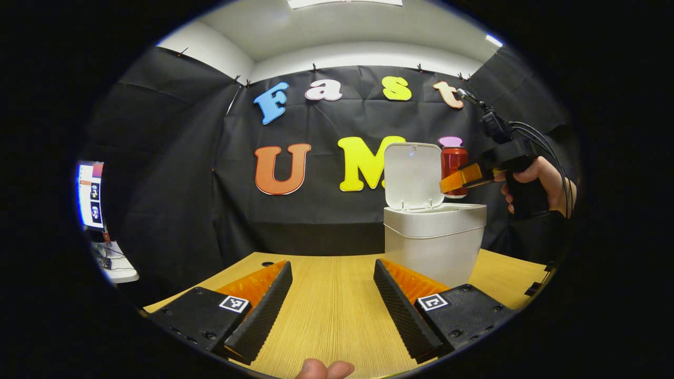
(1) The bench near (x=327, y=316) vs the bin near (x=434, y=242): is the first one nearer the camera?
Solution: no
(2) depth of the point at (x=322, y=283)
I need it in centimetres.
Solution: 44.8cm
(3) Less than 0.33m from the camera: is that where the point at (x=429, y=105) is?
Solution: no
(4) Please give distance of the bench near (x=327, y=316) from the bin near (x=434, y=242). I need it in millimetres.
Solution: 292mm
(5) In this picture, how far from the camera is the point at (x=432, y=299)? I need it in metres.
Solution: 0.063m
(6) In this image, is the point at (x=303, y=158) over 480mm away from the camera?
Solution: yes
